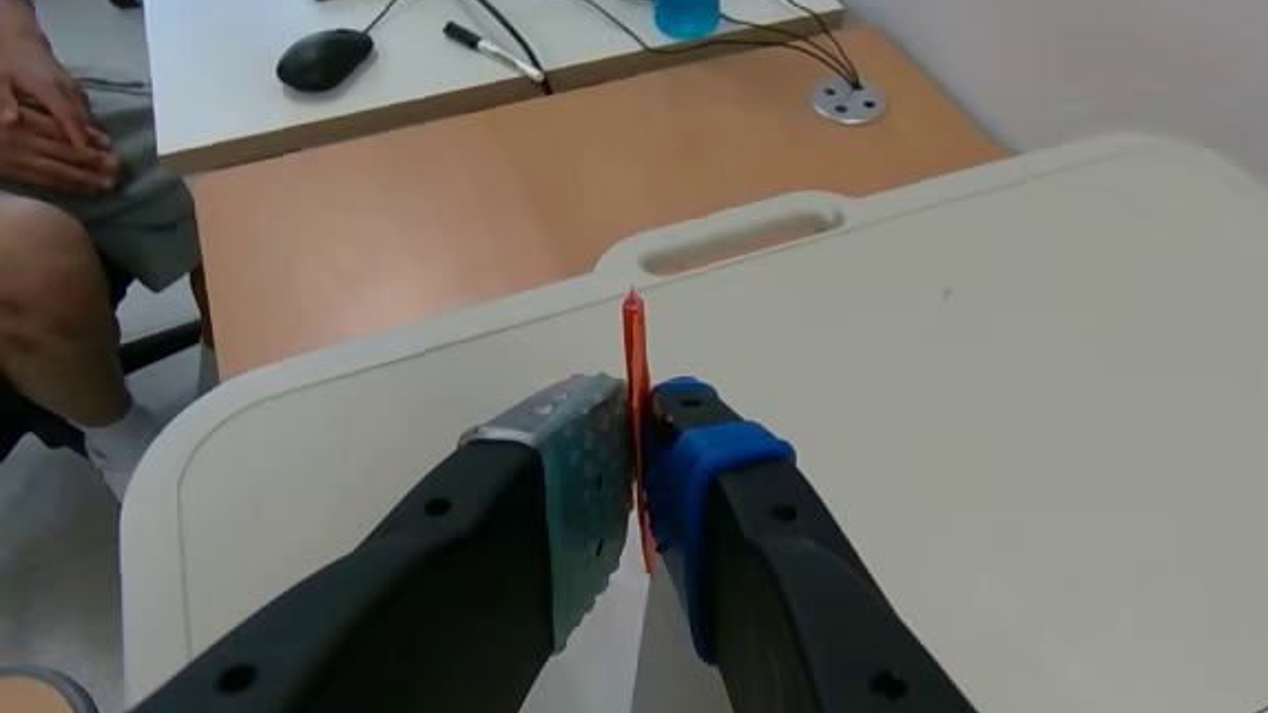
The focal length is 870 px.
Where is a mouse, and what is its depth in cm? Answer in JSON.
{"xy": [321, 58], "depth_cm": 82.1}
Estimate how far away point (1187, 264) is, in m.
0.412
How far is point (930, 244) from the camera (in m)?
0.413
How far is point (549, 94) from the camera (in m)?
0.861
